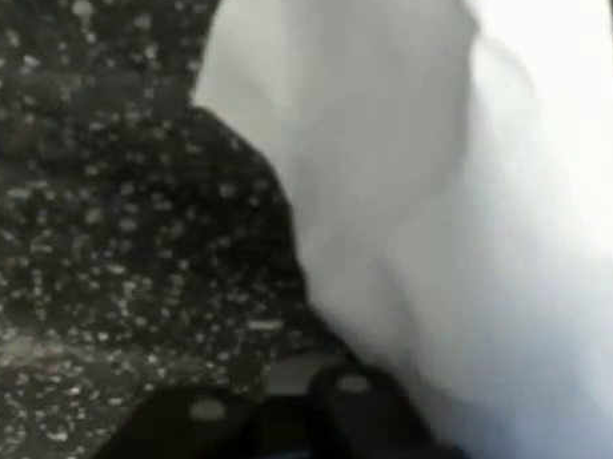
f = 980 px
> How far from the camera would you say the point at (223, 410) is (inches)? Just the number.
4.6
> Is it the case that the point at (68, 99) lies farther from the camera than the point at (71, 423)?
No.
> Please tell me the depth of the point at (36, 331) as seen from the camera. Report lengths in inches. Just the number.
7.5
